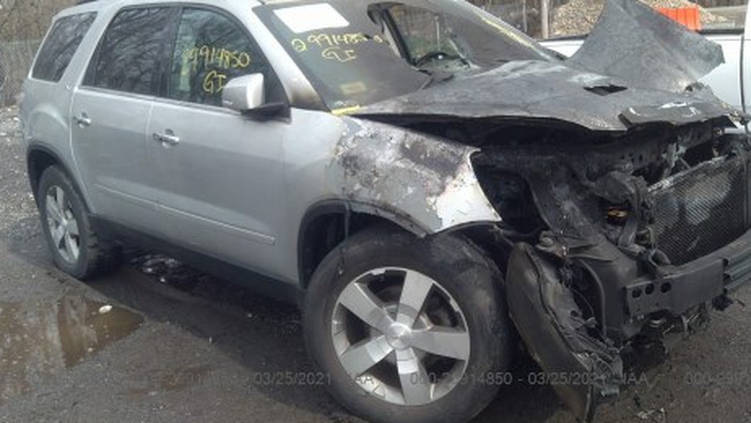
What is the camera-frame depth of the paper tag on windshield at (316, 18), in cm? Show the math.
Opposite edges: (274, 11), (349, 23)
True size across the view ≈ 38.4 cm
Size in pixels = sqrt((349 - 274)^2 + (23 - 11)^2) = 76 px
Focal length ≈ 830 px
Depth = focal length * true size / size in pixels = 830 * 38.4 / 76 = 419.4 cm
